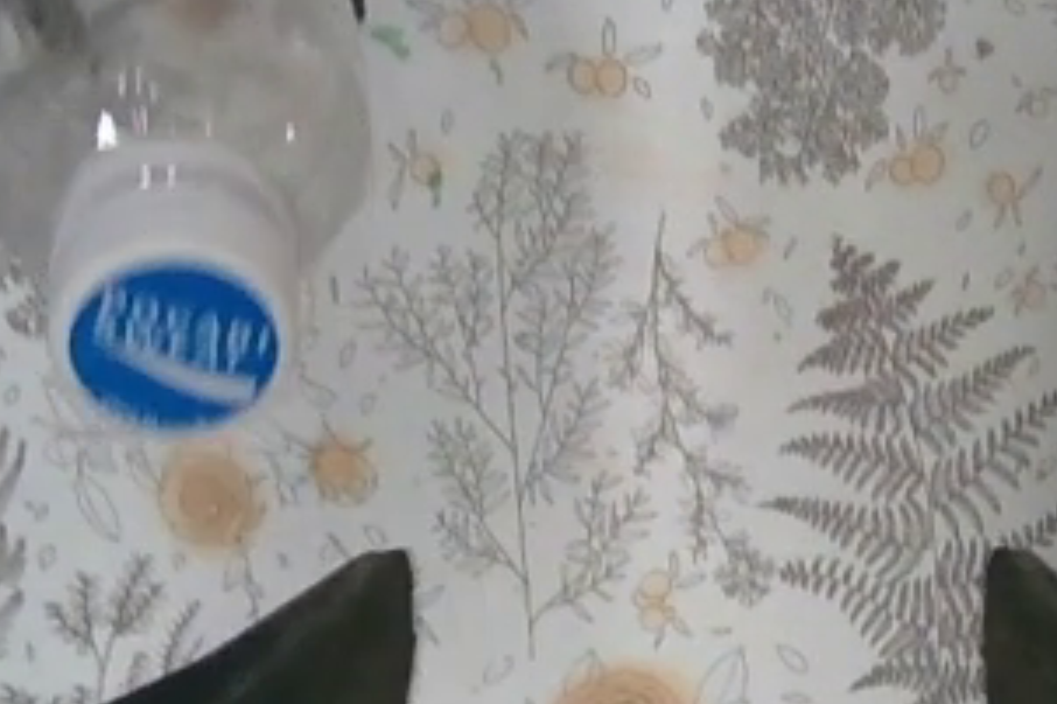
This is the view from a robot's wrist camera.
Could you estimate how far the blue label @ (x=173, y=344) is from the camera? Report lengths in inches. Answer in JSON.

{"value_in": 6.6}

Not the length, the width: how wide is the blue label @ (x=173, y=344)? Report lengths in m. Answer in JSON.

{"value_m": 0.024}

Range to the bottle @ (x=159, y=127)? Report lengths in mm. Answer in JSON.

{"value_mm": 183}

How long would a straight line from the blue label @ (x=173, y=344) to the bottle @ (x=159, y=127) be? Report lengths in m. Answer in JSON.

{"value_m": 0.034}

